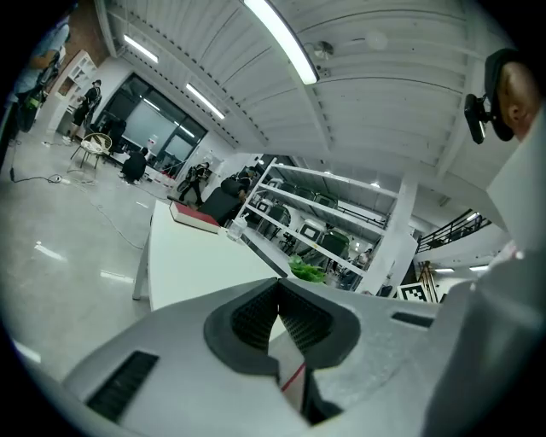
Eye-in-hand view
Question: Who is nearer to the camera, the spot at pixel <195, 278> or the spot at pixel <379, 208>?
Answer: the spot at pixel <195, 278>

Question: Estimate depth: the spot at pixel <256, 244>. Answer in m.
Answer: 1.7 metres

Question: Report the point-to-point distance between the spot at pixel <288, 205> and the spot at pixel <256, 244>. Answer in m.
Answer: 1.1 metres

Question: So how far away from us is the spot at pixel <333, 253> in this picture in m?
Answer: 1.3 metres

